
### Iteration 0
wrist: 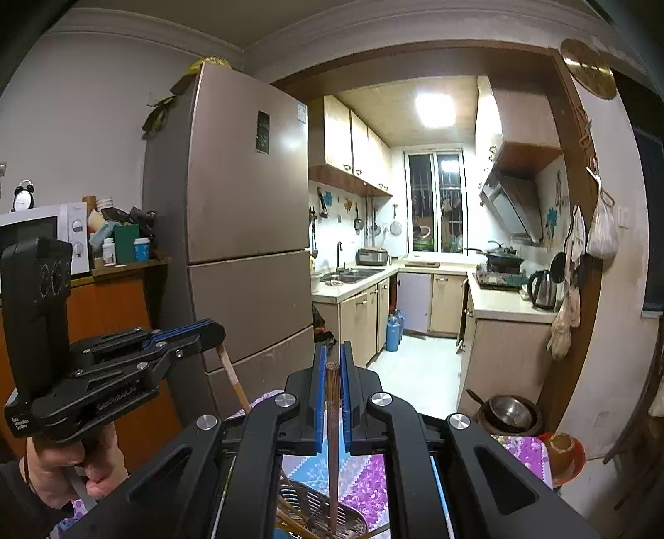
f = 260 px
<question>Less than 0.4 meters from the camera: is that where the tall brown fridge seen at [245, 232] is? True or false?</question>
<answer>false</answer>
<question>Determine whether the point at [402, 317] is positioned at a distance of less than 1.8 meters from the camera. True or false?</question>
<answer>false</answer>

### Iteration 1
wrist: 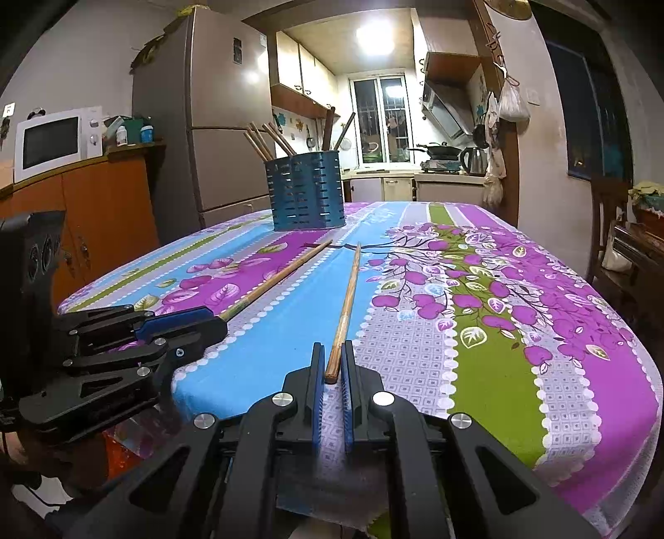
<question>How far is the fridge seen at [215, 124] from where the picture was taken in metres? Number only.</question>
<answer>0.833</answer>
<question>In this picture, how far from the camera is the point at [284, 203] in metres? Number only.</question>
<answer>0.453</answer>
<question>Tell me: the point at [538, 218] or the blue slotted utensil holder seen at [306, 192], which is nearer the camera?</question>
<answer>blue slotted utensil holder seen at [306, 192]</answer>
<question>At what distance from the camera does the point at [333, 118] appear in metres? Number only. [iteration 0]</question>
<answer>1.650</answer>
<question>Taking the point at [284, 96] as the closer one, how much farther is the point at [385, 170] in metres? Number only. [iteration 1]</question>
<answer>1.134</answer>

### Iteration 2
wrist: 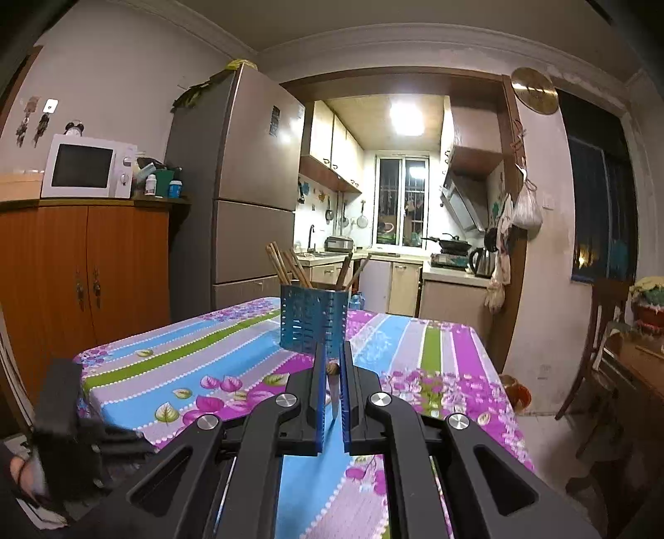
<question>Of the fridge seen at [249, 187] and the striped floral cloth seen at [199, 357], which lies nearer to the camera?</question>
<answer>striped floral cloth</answer>
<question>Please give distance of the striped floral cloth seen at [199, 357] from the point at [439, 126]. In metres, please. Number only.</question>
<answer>2.960</answer>

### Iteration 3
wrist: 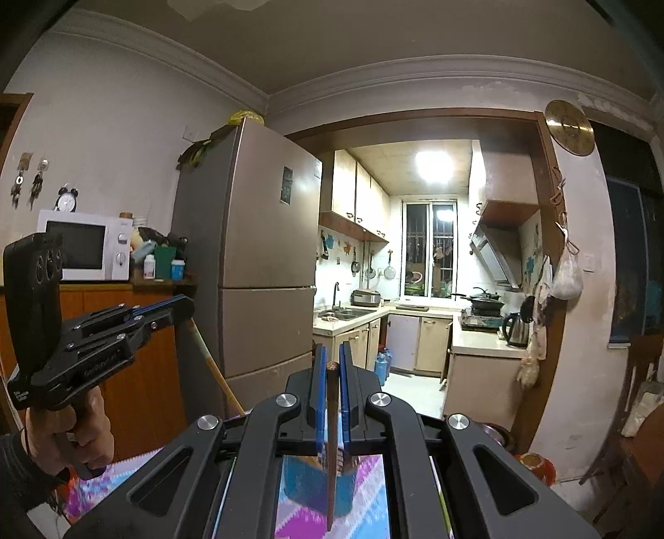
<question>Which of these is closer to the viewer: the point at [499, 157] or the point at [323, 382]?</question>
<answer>point at [323, 382]</answer>
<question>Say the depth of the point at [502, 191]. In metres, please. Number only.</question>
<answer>1.197</answer>
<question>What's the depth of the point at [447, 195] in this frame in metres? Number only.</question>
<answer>3.043</answer>
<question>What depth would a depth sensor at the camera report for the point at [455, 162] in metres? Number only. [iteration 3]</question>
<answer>2.100</answer>
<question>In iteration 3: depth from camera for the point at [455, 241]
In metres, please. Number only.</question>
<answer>3.121</answer>
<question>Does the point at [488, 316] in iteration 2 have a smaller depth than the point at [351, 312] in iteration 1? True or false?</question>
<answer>false</answer>
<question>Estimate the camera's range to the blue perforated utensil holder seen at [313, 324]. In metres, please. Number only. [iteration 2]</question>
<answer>0.493</answer>
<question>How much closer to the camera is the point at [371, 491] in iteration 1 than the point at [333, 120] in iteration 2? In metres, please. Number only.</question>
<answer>2.156</answer>
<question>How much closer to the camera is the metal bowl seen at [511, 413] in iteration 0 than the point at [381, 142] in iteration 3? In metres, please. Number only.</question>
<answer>0.517</answer>
